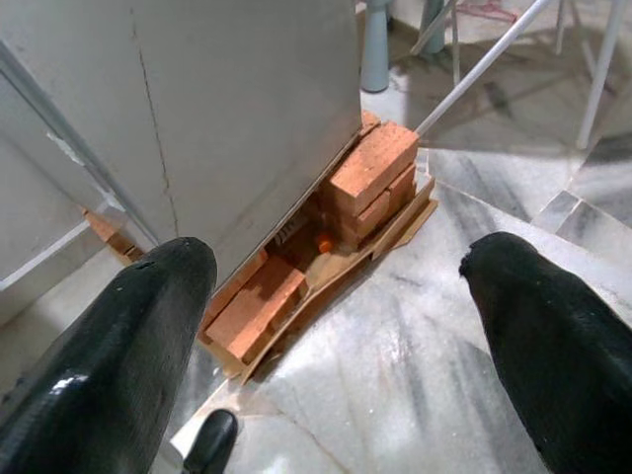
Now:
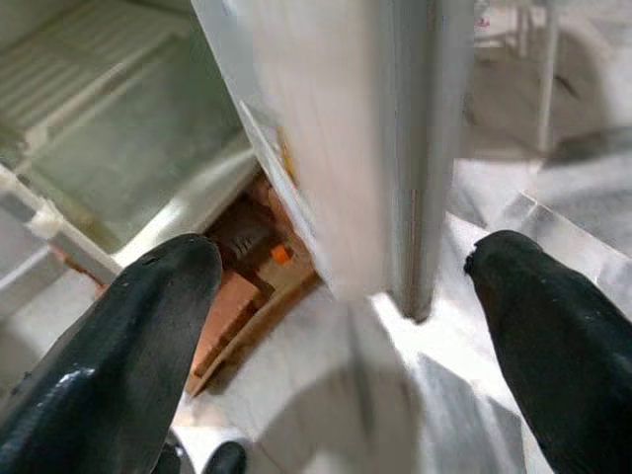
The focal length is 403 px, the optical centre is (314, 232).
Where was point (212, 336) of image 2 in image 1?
[262, 322]
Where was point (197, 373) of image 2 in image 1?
[244, 361]
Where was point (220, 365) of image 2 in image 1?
[267, 353]
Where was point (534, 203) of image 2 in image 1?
[578, 200]
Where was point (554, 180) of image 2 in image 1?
[596, 177]
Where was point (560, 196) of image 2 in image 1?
[602, 193]
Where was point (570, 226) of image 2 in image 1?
[614, 223]
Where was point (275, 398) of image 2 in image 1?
[323, 386]
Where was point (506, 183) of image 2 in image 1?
[547, 178]
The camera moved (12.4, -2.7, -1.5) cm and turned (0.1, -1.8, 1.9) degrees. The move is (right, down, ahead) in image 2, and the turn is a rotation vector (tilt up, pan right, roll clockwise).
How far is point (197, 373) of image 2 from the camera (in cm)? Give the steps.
Same point in image 1: (244, 361)
Lens distortion: small
Without the rotation = (244, 361) rotated by (-0.1, 1.8, -1.9) degrees = (261, 363)
Disparity in x = 261 - 197 = 64 px
Pixels from centre = 261 - 314 = -53 px
Depth = (focal length * move right - pixels from centre * move ahead) / disparity = (403 * 12.4 - (-53) * (-1.5)) / 64 = (4997.2 - 79.5) / 64 = 4917.7 / 64 = 76.8 cm
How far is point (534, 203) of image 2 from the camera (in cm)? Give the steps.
Same point in image 1: (578, 200)
Lens distortion: small
Without the rotation = (578, 200) rotated by (-0.1, 1.8, -1.9) degrees = (595, 191)
Disparity in x = 595 - 534 = 61 px
Pixels from centre = 595 - 314 = 281 px
Depth = (focal length * move right - pixels from centre * move ahead) / disparity = (403 * 12.4 - 281 * (-1.5)) / 61 = (4997.2 - (-421.5)) / 61 = 5418.7 / 61 = 88.8 cm
